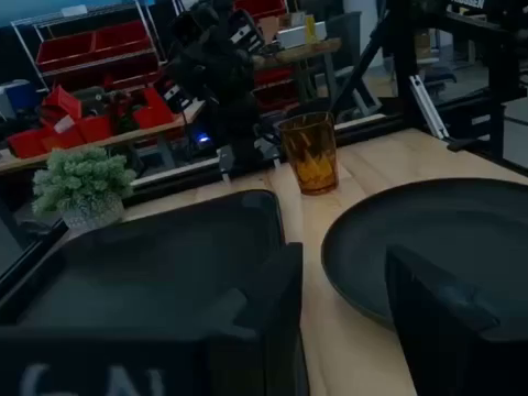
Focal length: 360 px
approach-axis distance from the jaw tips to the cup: 41.2 cm
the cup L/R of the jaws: left
